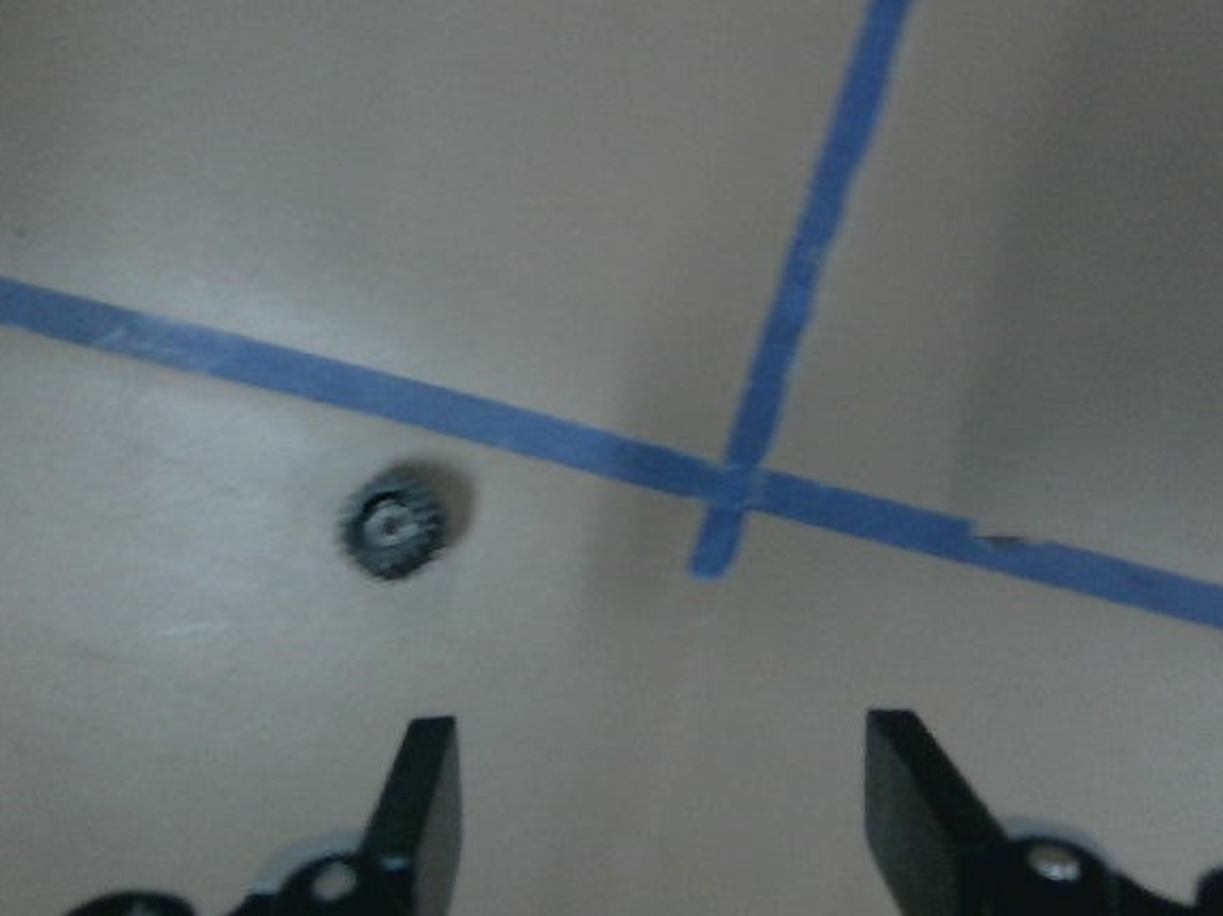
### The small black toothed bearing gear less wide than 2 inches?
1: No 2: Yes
2

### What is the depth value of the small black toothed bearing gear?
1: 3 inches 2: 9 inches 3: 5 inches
2

